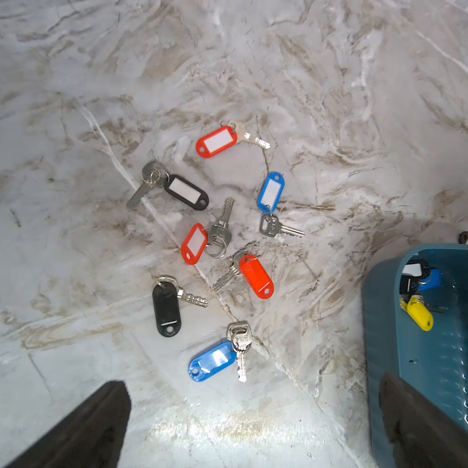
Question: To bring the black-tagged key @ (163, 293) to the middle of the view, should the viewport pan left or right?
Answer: left

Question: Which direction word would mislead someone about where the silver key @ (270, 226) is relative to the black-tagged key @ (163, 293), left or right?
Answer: left

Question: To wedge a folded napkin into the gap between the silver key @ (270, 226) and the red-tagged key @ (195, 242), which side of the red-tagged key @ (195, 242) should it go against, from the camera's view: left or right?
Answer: right

